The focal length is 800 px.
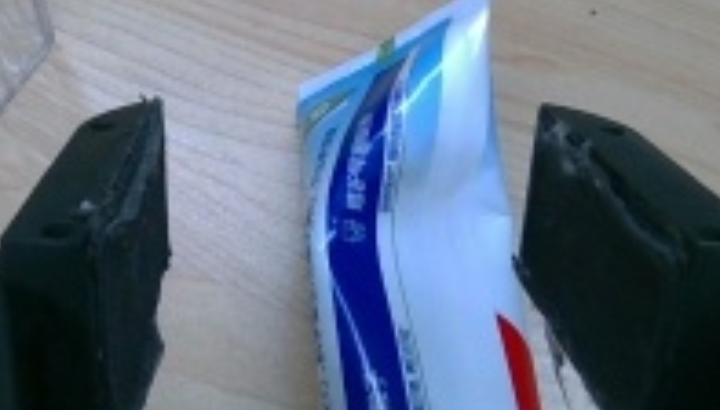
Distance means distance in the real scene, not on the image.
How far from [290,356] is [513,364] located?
50mm

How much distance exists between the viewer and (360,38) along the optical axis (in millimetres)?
218

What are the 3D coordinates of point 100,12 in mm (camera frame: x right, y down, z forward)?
(-73, -54, 215)

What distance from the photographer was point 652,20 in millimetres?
230

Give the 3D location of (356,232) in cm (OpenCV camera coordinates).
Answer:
(-0.1, 0.5, 15.9)

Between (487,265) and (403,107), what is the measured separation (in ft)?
0.12

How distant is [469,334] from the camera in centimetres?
15.5

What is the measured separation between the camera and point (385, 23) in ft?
0.73

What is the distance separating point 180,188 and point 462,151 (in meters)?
0.07

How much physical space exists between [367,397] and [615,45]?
13.3 centimetres

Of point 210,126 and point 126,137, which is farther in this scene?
point 210,126

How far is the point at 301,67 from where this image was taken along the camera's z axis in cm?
21.2

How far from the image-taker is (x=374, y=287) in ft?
0.51

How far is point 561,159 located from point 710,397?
31 mm

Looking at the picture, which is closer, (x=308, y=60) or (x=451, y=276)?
(x=451, y=276)

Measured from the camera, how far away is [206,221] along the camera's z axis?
0.625ft

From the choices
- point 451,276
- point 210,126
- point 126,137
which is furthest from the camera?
point 210,126

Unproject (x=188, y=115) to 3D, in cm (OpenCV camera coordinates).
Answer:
(-4.5, -2.3, 20.3)

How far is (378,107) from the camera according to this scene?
17.2 centimetres

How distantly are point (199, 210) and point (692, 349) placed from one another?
0.439 ft

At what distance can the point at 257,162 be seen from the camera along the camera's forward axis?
0.20 metres

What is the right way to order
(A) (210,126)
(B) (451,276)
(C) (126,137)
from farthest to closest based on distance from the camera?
(A) (210,126)
(B) (451,276)
(C) (126,137)
